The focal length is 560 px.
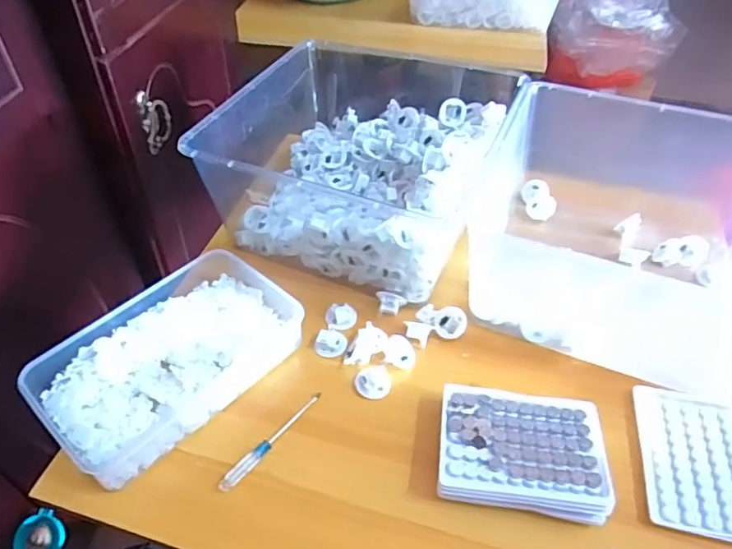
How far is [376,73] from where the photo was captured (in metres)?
1.52

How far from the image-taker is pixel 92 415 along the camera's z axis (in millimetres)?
490

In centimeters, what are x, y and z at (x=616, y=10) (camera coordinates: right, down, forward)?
(50.0, -52.8, 114.8)

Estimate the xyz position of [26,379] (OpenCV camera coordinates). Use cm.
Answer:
(-30.3, 9.3, 48.5)

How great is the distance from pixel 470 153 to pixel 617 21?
28.96 inches

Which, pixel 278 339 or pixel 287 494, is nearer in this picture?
pixel 287 494

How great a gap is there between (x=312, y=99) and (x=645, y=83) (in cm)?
86.9

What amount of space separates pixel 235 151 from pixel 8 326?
1.069 ft

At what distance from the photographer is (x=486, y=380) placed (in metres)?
0.55

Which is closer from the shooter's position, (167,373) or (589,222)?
(167,373)

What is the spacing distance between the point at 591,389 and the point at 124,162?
61.6 centimetres

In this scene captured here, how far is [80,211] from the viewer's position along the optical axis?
2.238 feet

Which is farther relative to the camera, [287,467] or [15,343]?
[15,343]

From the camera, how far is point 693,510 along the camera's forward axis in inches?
18.09

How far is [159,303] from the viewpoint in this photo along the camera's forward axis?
22.24 inches

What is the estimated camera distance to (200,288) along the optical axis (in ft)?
1.94

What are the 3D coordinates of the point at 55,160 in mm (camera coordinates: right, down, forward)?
(-357, -131, 627)

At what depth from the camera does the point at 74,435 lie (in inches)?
18.75

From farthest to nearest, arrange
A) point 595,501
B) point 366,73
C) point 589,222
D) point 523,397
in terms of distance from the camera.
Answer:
1. point 366,73
2. point 589,222
3. point 523,397
4. point 595,501

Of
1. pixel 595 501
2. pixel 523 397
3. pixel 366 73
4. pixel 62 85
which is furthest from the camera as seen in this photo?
pixel 366 73

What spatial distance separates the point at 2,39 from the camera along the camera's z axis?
0.53m

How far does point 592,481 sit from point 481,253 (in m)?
0.28

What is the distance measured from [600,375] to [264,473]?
32.8cm
